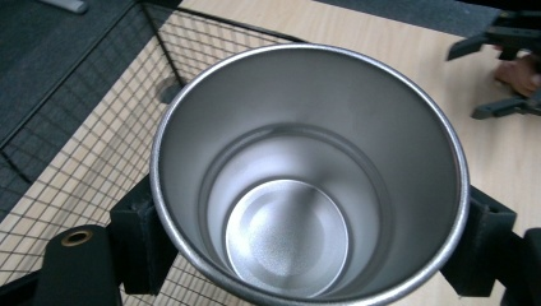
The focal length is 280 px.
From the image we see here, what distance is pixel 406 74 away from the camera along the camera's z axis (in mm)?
394

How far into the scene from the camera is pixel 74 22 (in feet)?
4.29

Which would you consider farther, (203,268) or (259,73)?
(259,73)

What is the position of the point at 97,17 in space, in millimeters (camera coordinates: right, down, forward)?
(-832, -655, 1320)

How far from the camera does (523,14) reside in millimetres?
306

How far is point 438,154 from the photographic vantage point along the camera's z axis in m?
0.07

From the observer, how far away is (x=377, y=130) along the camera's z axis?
0.282 ft

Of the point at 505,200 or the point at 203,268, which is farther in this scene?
the point at 505,200

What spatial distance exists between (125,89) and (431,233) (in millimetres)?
429

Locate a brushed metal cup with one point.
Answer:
[306, 185]

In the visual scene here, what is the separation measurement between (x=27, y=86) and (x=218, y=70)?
149.7 centimetres

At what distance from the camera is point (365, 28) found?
436mm

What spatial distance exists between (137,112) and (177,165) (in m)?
0.35

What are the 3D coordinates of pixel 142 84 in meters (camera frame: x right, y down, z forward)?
(-0.186, -0.099, 0.400)

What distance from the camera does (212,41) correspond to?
435 millimetres

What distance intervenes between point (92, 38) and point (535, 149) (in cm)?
155.6

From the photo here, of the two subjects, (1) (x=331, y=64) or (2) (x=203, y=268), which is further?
(1) (x=331, y=64)

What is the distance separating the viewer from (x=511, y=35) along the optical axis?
30.3cm
